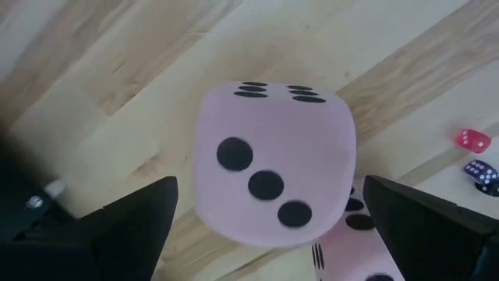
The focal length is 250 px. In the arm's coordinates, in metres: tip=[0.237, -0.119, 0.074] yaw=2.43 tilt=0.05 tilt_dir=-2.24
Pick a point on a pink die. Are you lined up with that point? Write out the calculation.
Pink die: pixel (274, 151)
Where the gripper would land: (272, 177)
Gap right in the image ≈ 0.000 m
Gap up in the image ≈ 0.013 m
Image right, in the arm's axes = (cos(yaw), sin(yaw)) = (cos(2.43), sin(2.43)) = (-0.757, 0.653)
Image up, in the arm's axes = (-sin(yaw), cos(yaw)) = (-0.653, -0.757)
Move = gap right · image right + gap up · image up = 0.000 · (-0.757, 0.653) + 0.013 · (-0.653, -0.757) = (-0.008, -0.010) m
Target = tip + move = (0.237, -0.119) + (-0.008, -0.010) = (0.229, -0.129) m
Distance to move = √((-0.008)² + (-0.010)²) = 0.013 m
Lined up (within 0.02 m)? 0.013 < 0.02, so yes
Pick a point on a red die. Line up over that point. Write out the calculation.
Red die: pixel (472, 140)
Where the gripper would land: (272, 177)
Gap right in the image ≈ 0.149 m
Gap up in the image ≈ -0.002 m
Image right, in the arm's axes = (cos(yaw), sin(yaw)) = (cos(2.43), sin(2.43)) = (-0.757, 0.653)
Image up, in the arm's axes = (-sin(yaw), cos(yaw)) = (-0.653, -0.757)
Move = gap right · image right + gap up · image up = 0.149 · (-0.757, 0.653) + (-0.002) · (-0.653, -0.757) = (-0.111, 0.099) m
Target = tip + move = (0.237, -0.119) + (-0.111, 0.099) = (0.126, -0.020) m
Distance to move = √((-0.111)² + 0.099²) = 0.149 m
Lined up already (within 0.02 m)? 0.149 ≥ 0.02, so no
